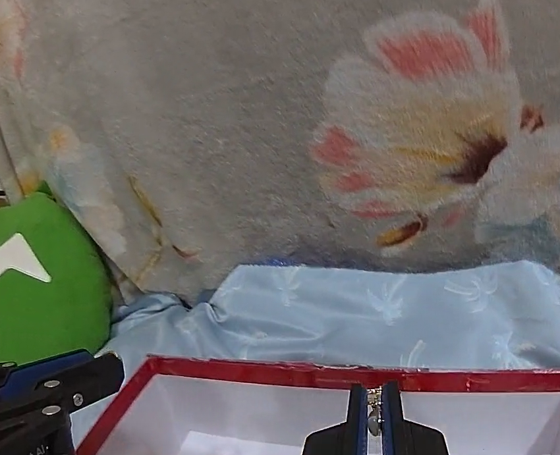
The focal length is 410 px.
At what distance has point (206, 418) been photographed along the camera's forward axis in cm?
32.3

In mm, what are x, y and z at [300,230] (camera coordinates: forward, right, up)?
(418, 20, -3)

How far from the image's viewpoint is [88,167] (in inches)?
18.56

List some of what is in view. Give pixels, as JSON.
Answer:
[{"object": "small dangling earring", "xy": [373, 423]}]

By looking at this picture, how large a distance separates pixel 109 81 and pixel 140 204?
0.151 m

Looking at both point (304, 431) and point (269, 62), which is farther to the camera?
point (269, 62)

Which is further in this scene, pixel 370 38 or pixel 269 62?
pixel 269 62

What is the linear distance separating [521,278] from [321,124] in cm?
21.3

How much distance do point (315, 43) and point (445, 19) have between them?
0.099 meters

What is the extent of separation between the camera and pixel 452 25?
9.61 inches

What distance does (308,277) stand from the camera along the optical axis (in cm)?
41.5

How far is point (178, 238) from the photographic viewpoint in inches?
18.85

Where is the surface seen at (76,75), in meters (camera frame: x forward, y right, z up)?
(0.403, -0.239, 0.178)

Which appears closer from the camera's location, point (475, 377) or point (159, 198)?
point (475, 377)

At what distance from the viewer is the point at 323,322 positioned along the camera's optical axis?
0.380m

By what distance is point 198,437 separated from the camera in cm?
33.2

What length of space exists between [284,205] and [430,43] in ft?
0.684

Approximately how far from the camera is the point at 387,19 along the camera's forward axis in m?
0.262
